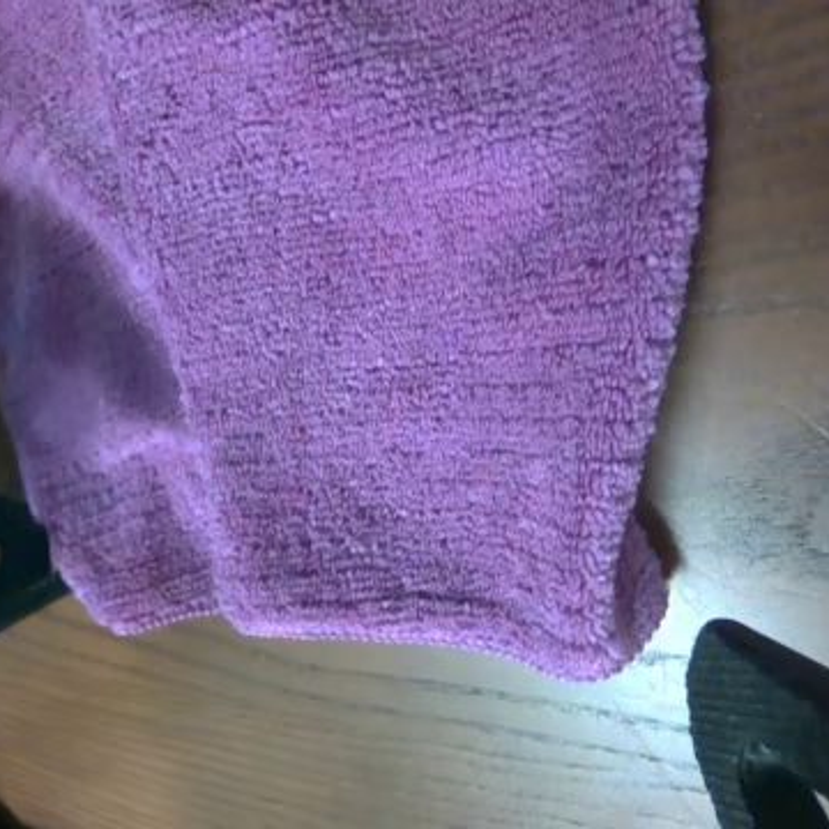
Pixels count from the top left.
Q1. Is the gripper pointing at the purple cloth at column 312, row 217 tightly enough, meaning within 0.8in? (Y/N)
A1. N

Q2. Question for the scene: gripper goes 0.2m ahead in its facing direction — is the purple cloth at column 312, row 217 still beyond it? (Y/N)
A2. N

